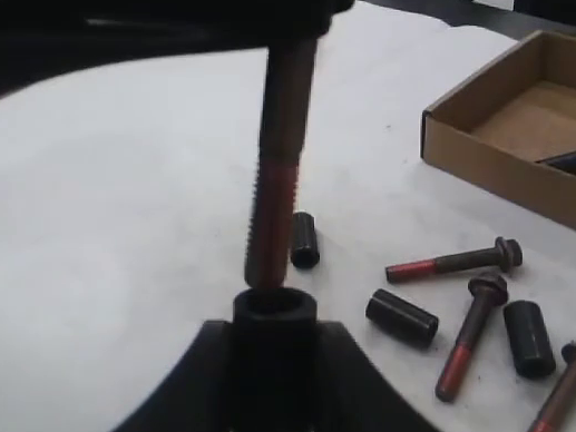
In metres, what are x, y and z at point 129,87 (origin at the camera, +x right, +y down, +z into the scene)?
(-0.158, -0.128, 0.542)

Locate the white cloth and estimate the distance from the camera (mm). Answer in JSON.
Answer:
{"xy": [87, 247], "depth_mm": 371}

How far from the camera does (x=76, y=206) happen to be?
406 millimetres

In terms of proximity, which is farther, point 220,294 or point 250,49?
point 220,294

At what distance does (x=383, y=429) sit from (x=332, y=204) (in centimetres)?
30.2

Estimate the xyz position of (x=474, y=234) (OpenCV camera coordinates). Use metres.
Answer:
(0.115, 0.011, 0.341)

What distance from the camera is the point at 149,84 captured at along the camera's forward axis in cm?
54.1

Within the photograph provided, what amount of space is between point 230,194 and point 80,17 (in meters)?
0.293

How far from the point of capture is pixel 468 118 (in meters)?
0.406

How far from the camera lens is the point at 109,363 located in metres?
0.299

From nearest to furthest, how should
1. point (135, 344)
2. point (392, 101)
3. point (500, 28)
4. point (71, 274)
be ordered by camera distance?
point (135, 344) → point (71, 274) → point (392, 101) → point (500, 28)

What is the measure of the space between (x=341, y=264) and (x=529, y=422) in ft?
0.424

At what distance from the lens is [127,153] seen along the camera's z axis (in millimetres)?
452

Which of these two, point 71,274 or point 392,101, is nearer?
point 71,274

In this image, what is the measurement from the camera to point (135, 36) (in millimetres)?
105

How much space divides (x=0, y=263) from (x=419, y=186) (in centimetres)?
29.1

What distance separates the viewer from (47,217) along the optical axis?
15.73 inches

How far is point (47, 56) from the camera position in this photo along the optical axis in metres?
0.106
